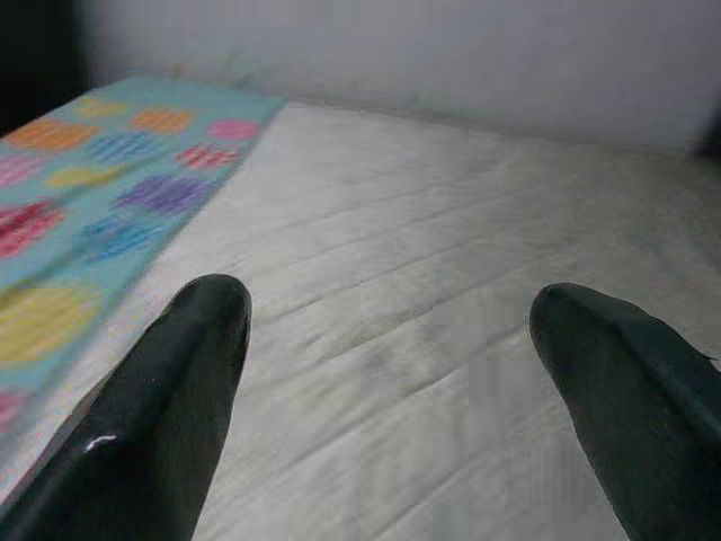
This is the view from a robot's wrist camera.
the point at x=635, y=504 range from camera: 70 mm
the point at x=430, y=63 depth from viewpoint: 881 mm
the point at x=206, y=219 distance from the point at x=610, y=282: 483 mm
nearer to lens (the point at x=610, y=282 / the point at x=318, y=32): the point at x=610, y=282
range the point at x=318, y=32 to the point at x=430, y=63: 223 mm
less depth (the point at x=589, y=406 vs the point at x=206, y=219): the point at x=589, y=406
